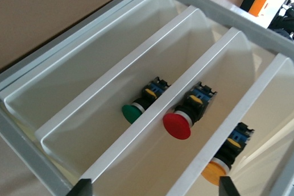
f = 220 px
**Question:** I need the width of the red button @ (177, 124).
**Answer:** 1.4 inches, roughly.

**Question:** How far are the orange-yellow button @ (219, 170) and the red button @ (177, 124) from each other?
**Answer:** Roughly 2.5 inches.

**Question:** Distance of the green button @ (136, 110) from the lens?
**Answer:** It's 9.8 inches away.

